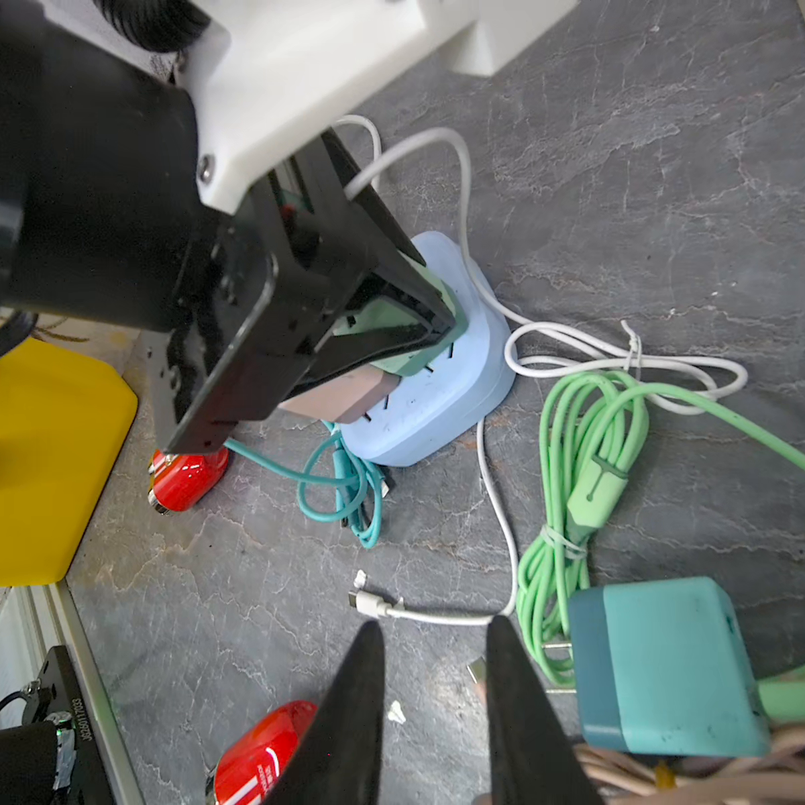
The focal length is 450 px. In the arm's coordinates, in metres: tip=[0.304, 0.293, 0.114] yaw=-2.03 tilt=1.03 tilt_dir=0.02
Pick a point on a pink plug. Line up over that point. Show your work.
Pink plug: pixel (339, 400)
Where the gripper would land: (558, 632)
Gap right in the picture ≈ -0.077 m
Gap up in the picture ≈ 0.082 m
Picture right, in the arm's axes = (cos(yaw), sin(yaw)) = (cos(-2.03), sin(-2.03)) = (-0.443, -0.896)
Picture up, in the arm's axes = (-sin(yaw), cos(yaw)) = (0.896, -0.443)
Move = gap right * picture right + gap up * picture up = -0.077 * (-0.443, -0.896) + 0.082 * (0.896, -0.443) = (0.108, 0.033) m
Goal = tip + move = (0.304, 0.293) + (0.108, 0.033) = (0.412, 0.326) m
Length of the move = sqrt(0.108^2 + 0.033^2) = 0.113 m
Lined up before the move (within 0.02 m)? 0.113 >= 0.02, so no
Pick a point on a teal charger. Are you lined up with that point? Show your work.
Teal charger: pixel (665, 661)
Where the gripper would land: (558, 632)
Gap right in the picture ≈ 0.031 m
Gap up in the picture ≈ -0.006 m
Picture right, in the arm's axes = (cos(yaw), sin(yaw)) = (cos(-2.03), sin(-2.03)) = (-0.443, -0.896)
Picture up, in the arm's axes = (-sin(yaw), cos(yaw)) = (0.896, -0.443)
Move = gap right * picture right + gap up * picture up = 0.031 * (-0.443, -0.896) + (-0.006) * (0.896, -0.443) = (-0.019, -0.025) m
Goal = tip + move = (0.304, 0.293) + (-0.019, -0.025) = (0.285, 0.268) m
Length of the move = sqrt((-0.019)^2 + (-0.025)^2) = 0.031 m
Lined up (within 0.02 m)? 0.031 >= 0.02, so no
